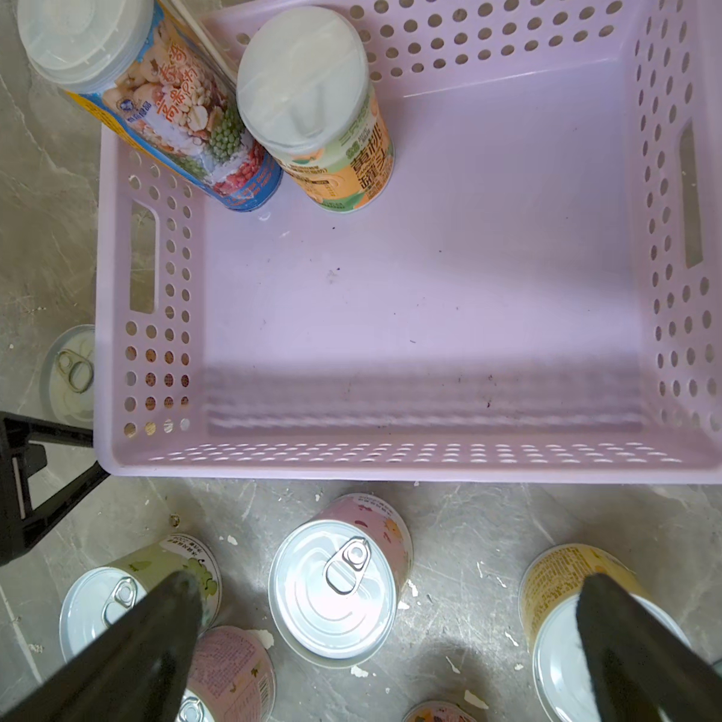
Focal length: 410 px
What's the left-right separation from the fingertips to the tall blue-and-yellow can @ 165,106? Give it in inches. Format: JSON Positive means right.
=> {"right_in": -5}
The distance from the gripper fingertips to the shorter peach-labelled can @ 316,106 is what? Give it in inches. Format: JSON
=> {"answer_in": 9}
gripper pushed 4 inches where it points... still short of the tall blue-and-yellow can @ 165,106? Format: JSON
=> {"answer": true}
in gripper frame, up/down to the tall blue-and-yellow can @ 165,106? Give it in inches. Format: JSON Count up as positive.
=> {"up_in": 4}
